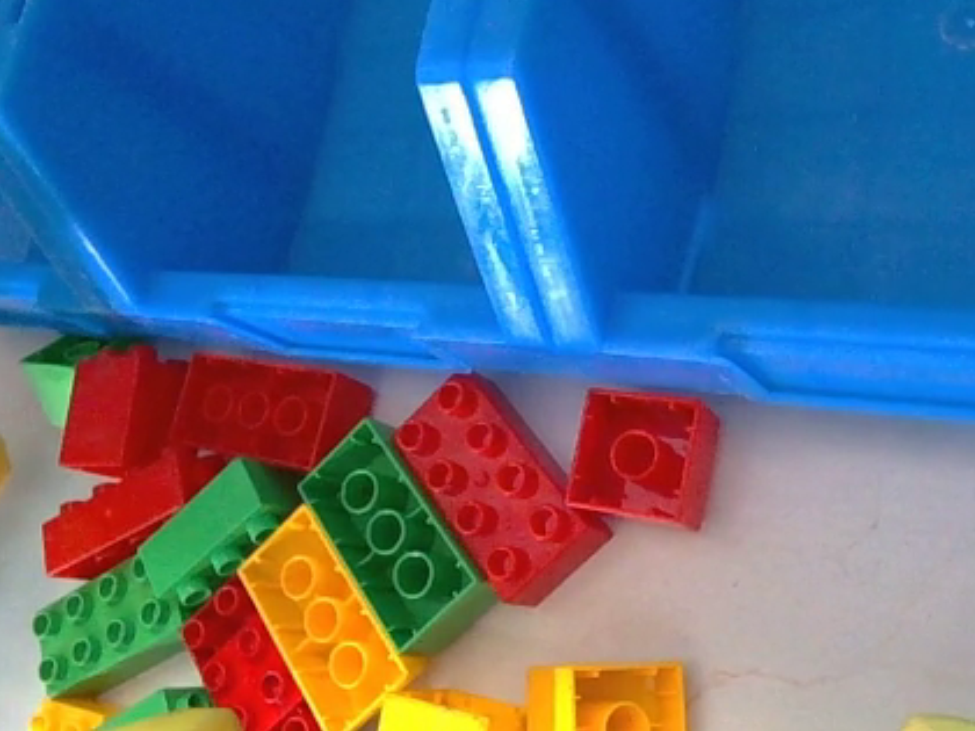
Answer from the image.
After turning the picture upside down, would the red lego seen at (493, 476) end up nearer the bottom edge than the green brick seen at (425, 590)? Yes.
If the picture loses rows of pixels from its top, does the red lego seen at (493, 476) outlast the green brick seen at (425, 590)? No.
